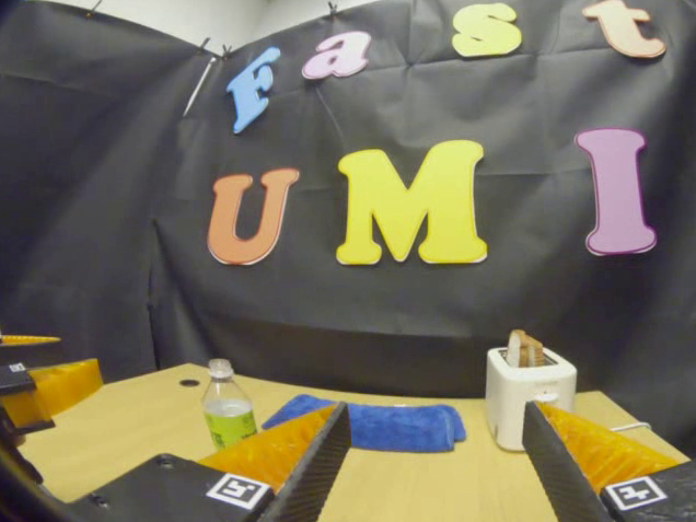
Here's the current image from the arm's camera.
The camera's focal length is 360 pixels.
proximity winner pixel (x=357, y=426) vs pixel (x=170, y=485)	Pixel (x=170, y=485).
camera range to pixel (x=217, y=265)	1.026 meters.
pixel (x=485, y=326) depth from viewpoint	0.688 meters.
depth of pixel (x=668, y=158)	0.500 meters.
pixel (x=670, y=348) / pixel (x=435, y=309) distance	0.514 meters.
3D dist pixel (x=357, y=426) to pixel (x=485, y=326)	0.346 meters.
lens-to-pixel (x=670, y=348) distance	0.475 meters.
